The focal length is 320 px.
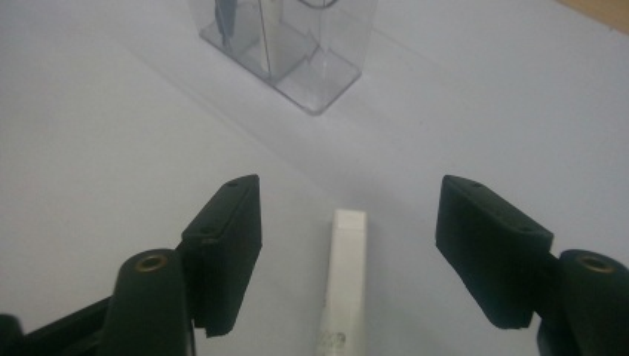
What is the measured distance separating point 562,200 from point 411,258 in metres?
0.112

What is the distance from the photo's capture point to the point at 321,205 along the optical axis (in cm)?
20.2

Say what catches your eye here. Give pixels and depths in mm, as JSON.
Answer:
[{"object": "small white tube", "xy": [344, 279], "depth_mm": 162}]

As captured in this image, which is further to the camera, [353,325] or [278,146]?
[278,146]

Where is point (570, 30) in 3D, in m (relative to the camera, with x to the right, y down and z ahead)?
(0.224, -0.129, 0.281)

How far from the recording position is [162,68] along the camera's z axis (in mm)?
246

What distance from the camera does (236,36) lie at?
221mm

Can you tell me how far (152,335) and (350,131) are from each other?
0.637 ft

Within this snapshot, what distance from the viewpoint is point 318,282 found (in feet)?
0.597

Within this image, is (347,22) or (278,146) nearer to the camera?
(347,22)

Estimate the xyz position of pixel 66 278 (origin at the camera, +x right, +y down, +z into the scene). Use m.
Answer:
(-0.138, 0.056, 0.178)

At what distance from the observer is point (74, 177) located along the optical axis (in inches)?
8.05

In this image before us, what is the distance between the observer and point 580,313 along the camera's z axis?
52mm

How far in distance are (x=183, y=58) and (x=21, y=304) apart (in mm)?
187

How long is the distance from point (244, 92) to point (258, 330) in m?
0.160

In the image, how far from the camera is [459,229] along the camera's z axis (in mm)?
87

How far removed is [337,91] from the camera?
0.773 feet

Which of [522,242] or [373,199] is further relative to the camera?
[373,199]
